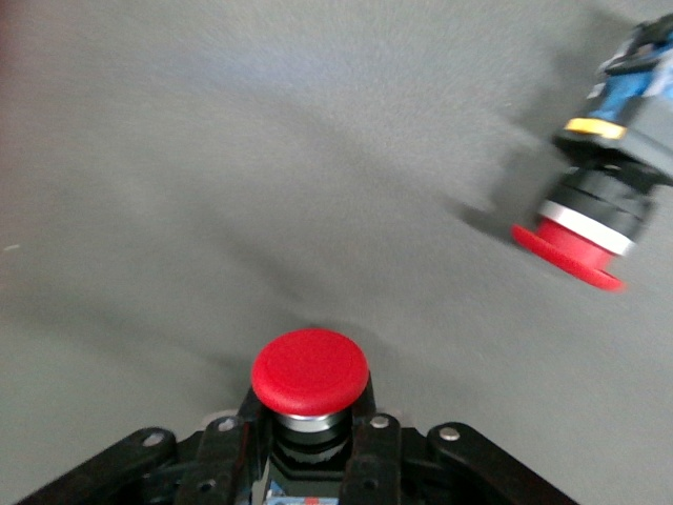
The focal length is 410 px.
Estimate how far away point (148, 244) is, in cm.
16.0
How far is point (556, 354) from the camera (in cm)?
17.7
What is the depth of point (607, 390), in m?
0.18
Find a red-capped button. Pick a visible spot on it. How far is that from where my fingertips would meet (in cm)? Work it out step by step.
Where the fingertips would meet: pixel (314, 411), depth: about 16.4 cm
Red-capped button: pixel (311, 372), depth: about 12.7 cm
Forward = object depth - fingertip depth = 12.7 - 16.4 = -3.7 cm
Right of the fingertips: about 0.2 cm
Down from the fingertips: about -2.6 cm
Total distance = sqrt(forward^2 + right^2 + down^2) = sqrt((-3.7)^2 + 0.2^2 + (-2.6)^2) = 4.5 cm
